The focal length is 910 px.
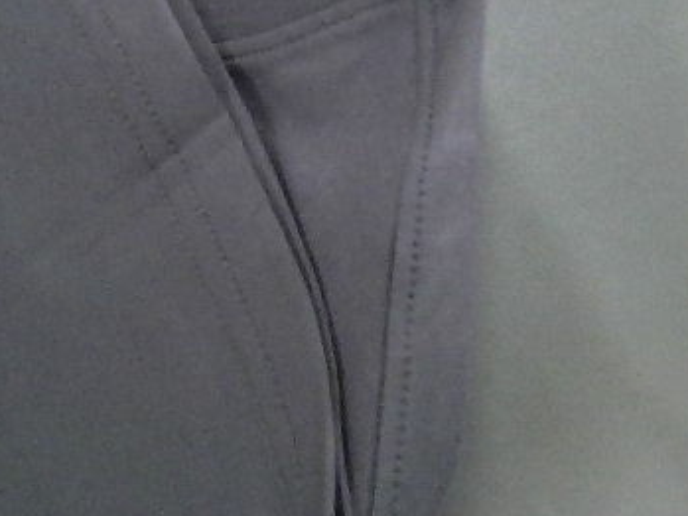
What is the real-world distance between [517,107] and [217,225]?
0.234 feet

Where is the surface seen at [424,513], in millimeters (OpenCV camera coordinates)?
(17, 53, 199)

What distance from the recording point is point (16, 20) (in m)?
0.21

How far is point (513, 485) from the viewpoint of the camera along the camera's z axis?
202mm

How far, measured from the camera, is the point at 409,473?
0.648 feet

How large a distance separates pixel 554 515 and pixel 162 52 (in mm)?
133

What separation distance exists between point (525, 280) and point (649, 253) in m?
0.03

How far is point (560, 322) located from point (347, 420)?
0.05 metres

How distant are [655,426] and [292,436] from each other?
76 mm

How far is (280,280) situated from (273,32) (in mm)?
57

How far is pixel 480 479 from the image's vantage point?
202 mm

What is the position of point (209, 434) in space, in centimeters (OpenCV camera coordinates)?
(-3.0, 3.9, 20.5)

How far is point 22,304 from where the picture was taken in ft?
0.69

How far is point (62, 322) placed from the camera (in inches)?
8.23

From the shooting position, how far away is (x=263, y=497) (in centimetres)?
20.4

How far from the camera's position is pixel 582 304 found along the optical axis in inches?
8.00

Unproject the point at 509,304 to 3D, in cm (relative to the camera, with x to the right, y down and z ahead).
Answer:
(3.5, 1.0, 20.3)

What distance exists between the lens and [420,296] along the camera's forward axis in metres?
0.20
